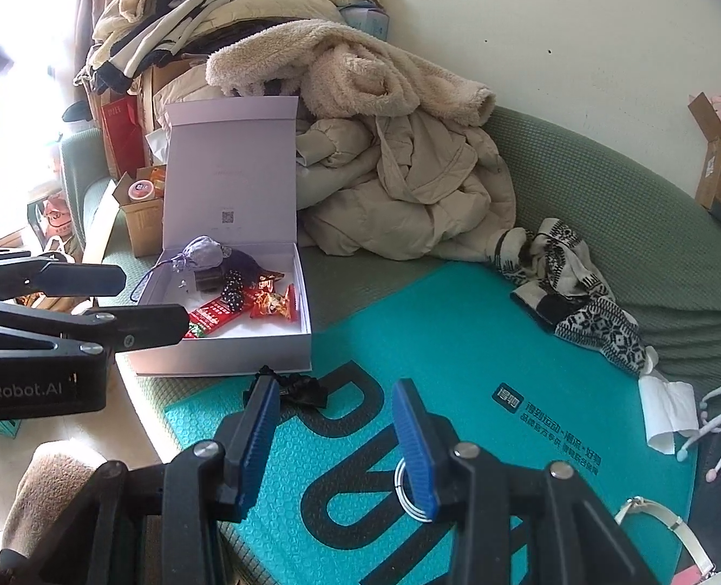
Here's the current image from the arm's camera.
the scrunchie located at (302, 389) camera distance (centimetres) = 35.1
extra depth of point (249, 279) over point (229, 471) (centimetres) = 43.6
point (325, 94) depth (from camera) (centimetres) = 55.3
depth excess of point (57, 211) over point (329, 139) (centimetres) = 33.9
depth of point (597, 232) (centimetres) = 54.4
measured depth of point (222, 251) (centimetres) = 49.7
